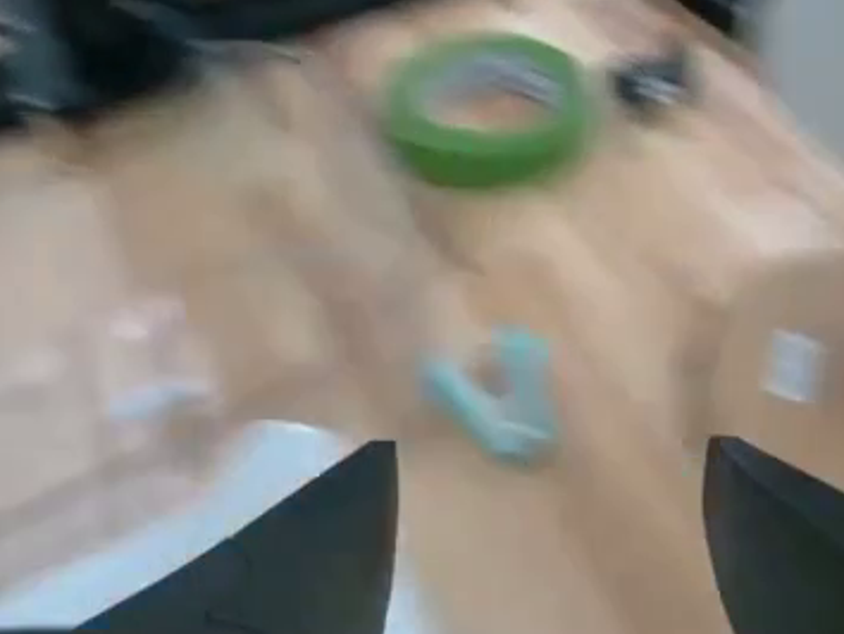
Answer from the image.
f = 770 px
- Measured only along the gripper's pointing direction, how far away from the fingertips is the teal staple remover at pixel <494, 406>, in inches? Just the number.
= 8
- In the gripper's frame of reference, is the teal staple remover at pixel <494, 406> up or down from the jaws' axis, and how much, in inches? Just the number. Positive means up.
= -3
